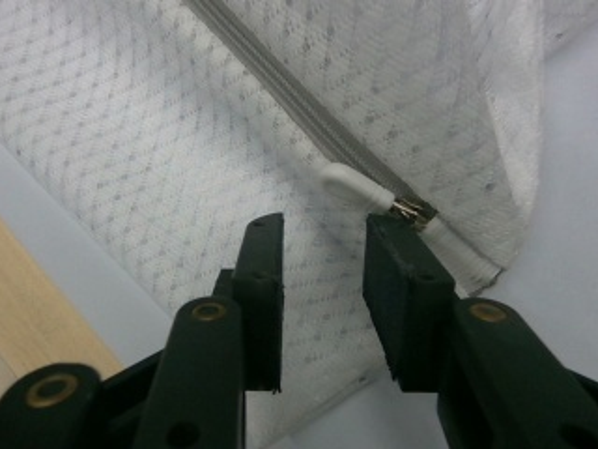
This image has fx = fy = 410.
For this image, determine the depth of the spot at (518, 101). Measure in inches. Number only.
4.7

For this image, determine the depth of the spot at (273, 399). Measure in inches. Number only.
4.0

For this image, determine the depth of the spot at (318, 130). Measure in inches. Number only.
4.5

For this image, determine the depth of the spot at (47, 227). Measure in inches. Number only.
5.4

